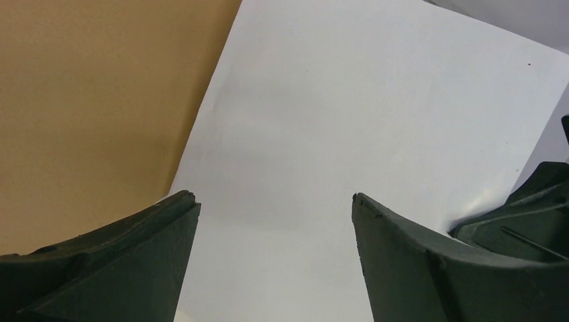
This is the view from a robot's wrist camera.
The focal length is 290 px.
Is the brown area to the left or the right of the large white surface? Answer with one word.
Left

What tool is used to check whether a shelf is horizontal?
A spirit level

What distance separates point (x=166, y=153) from the camera, in cm? A rough figure will do.
34 centimeters

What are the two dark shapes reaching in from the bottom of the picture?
Gripper fingers

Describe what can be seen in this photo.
A large, plain white surface fills the middle of the view, with a flat brown area beside it on the left. Two dark gripper fingers reach in from the bottom, and a black object is partly visible at the right edge.

I'm trying to figure out if point (x=185, y=17) or point (x=505, y=68) is closer to the camera. Which?
point (x=505, y=68)

Roughly how far is point (x=435, y=164) from the hardboard near (x=93, y=100) in the actual scene, in cm? A rough figure will do.
33 centimeters

camera to the hardboard near (x=93, y=100) distance pls
(in cm) A rough figure will do.
29 centimeters

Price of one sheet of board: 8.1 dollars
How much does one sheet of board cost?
One sheet of board costs 8.1 dollars.

